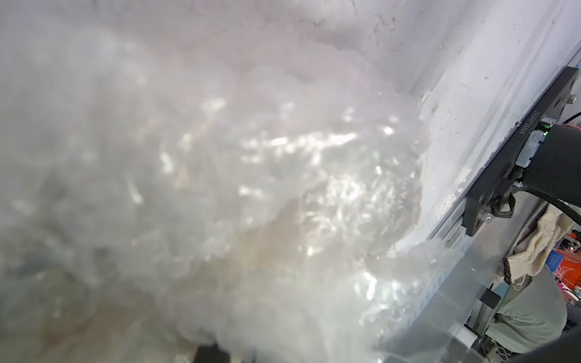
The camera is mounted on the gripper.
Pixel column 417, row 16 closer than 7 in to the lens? Yep
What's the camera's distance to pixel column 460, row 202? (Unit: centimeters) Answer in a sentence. The estimated depth of pixel column 460, row 202 from the camera is 28.5 cm.
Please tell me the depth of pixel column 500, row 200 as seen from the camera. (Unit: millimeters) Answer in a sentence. Pixel column 500, row 200 is at a depth of 342 mm.
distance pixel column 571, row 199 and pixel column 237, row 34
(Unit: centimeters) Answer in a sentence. From pixel column 571, row 199 to pixel column 237, row 34 it is 39.0 cm.
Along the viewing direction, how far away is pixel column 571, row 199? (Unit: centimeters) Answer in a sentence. Pixel column 571, row 199 has a depth from the camera of 34.3 cm.
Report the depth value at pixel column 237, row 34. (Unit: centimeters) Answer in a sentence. The camera is separated from pixel column 237, row 34 by 6.6 cm.
